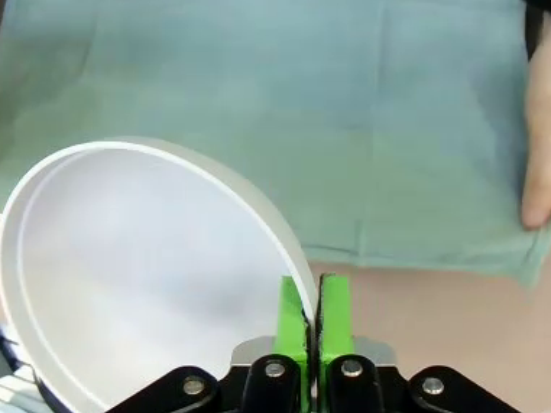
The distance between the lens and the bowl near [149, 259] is 19 cm.
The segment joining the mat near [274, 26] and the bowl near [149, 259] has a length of 22 cm.
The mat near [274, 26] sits 36 cm from the camera.
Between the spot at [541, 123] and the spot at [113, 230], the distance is 23 cm.
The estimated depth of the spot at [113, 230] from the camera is 19 cm.
